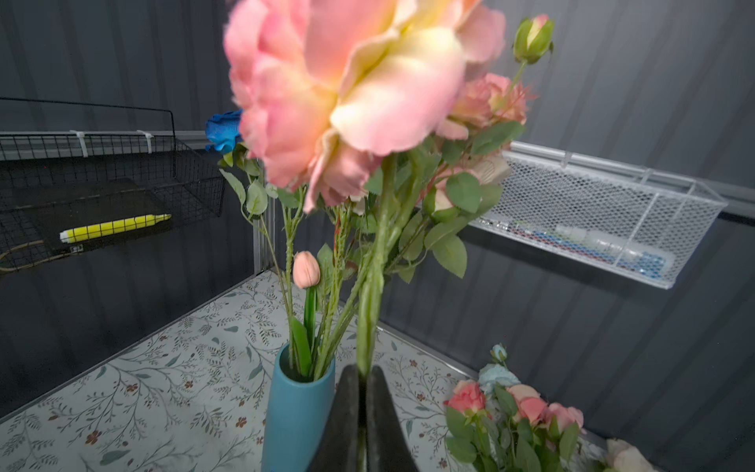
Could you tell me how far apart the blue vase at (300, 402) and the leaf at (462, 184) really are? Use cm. Around 27.7 cm, point to point.
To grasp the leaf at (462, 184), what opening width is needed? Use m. It's about 0.031 m across.
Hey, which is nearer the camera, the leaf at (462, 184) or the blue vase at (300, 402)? Closer: the leaf
